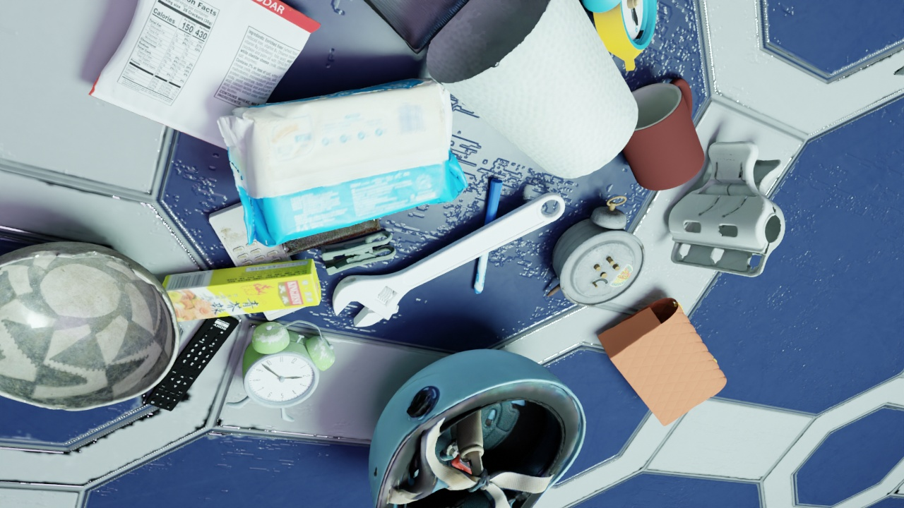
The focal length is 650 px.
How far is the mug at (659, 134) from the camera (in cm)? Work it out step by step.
Opposite edges: (664, 83), (664, 190)
True size ~ 11.1 cm
Size in the image = 190 - 83 = 107 px
Depth = focal length * true size / size in the image = 650 * 11.1 / 107 = 67.4 cm
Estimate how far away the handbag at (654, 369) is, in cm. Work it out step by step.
Opposite edges: (633, 314), (694, 407)
True size ~ 14.7 cm
Size in the image = sqrt((694 - 633)**2 + (407 - 314)**2) = 111 px
Depth = focal length * true size / size in the image = 650 * 14.7 / 111 = 86.1 cm
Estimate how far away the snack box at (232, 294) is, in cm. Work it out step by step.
Opposite edges: (169, 298), (319, 280)
True size ~ 14.9 cm
Size in the image = sqrt((319 - 169)**2 + (298 - 280)**2) = 151 px
Depth = focal length * true size / size in the image = 650 * 14.9 / 151 = 64.1 cm
